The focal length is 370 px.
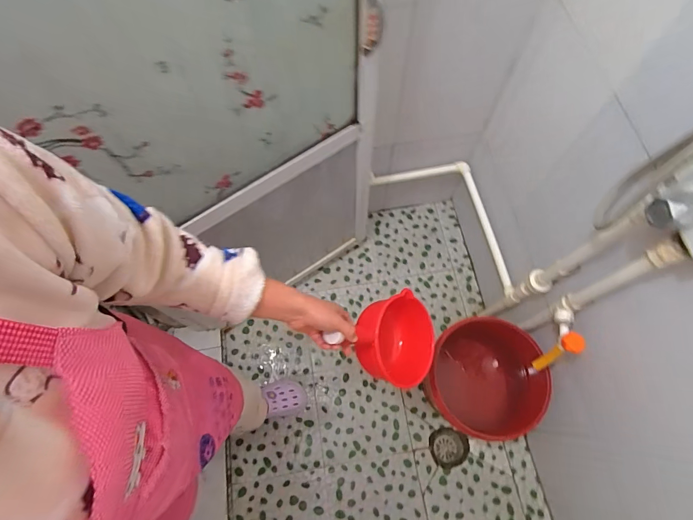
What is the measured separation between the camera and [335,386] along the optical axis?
1380 millimetres

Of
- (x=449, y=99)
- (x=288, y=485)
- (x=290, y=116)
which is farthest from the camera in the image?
(x=288, y=485)

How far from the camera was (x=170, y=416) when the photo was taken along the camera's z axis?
1.593 feet

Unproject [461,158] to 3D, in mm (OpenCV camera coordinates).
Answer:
(415, -365, 1350)

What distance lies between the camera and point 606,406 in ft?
4.038

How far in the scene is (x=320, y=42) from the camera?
63.8 cm

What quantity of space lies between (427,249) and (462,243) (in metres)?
0.151

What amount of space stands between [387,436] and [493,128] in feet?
3.557

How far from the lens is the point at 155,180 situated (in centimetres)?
63.9

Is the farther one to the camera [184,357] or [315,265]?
[315,265]

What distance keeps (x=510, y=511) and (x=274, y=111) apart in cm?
137.8

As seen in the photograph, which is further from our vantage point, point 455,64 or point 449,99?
point 449,99

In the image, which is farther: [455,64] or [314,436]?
[314,436]

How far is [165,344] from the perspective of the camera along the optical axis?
59.6 cm

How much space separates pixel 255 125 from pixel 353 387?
1.009 metres

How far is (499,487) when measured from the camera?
1247 mm

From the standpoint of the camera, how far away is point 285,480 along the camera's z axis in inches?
49.42

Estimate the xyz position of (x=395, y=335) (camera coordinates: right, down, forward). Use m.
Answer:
(0.104, 0.158, 0.786)

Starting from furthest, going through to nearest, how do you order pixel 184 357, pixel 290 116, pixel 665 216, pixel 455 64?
1. pixel 455 64
2. pixel 290 116
3. pixel 184 357
4. pixel 665 216

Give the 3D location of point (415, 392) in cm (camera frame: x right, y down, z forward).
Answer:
(25.2, 48.4, 137.2)

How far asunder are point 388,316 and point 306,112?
1.478 ft

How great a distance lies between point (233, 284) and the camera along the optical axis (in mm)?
480

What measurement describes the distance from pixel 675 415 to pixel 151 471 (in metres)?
1.312
